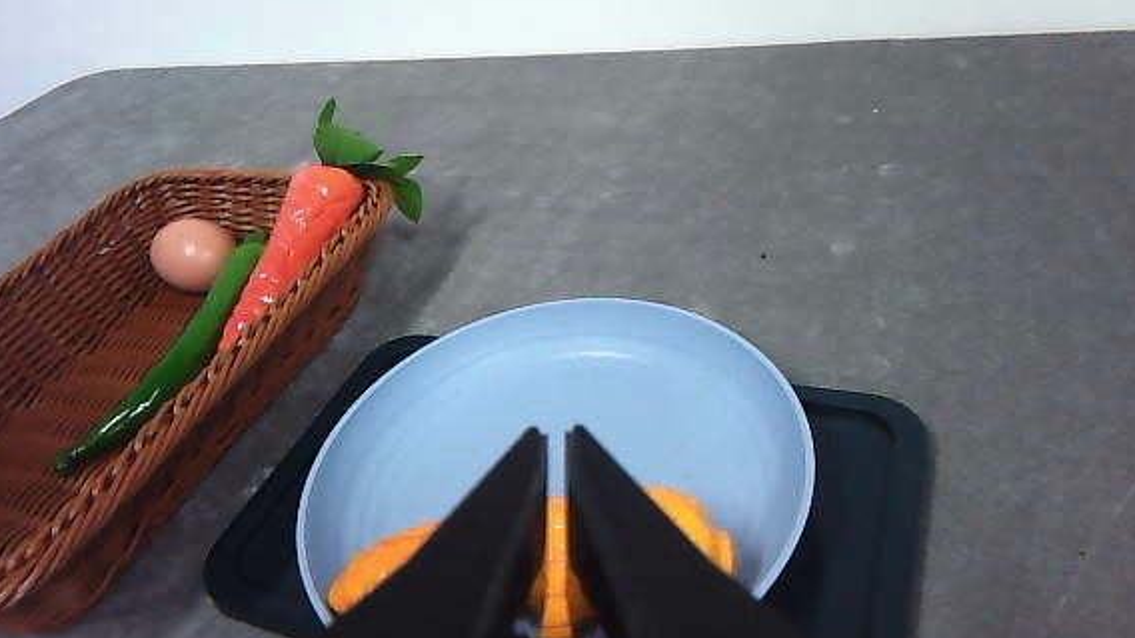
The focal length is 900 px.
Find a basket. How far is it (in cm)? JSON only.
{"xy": [36, 561], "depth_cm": 31.5}
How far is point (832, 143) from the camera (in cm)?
56.8
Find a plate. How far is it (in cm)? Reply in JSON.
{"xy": [688, 405], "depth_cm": 38.1}
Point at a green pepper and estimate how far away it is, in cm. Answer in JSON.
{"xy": [190, 351], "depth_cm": 44.6}
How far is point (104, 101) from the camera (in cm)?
91.0
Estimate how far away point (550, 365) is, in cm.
41.7
